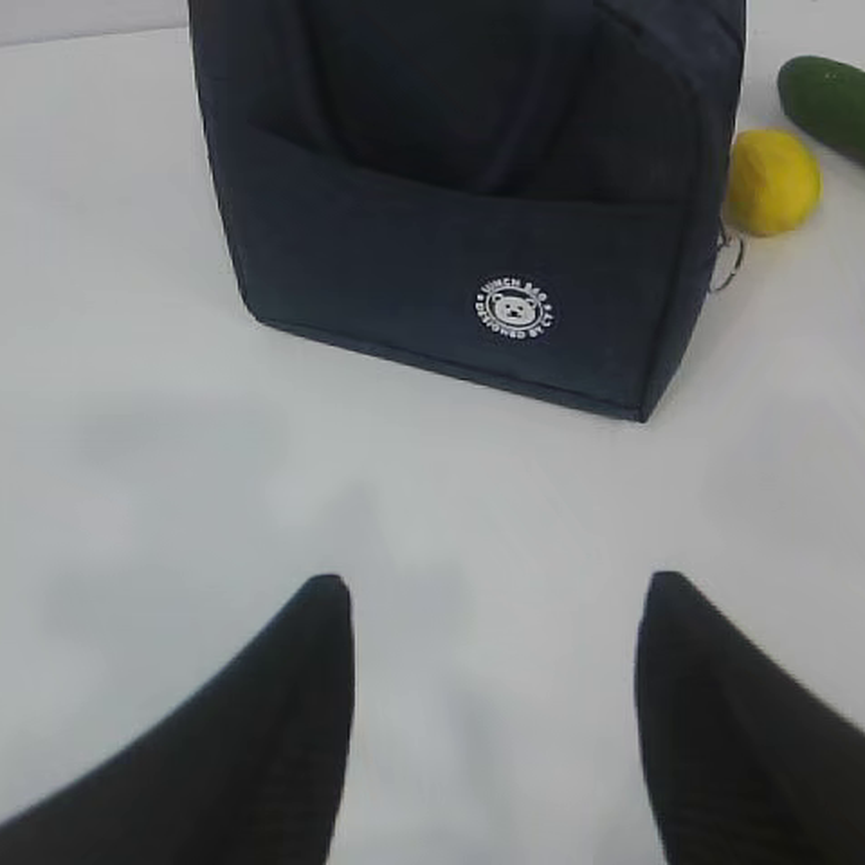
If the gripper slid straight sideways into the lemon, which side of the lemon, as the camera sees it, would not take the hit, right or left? right
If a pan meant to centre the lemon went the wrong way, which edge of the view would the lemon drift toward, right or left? right
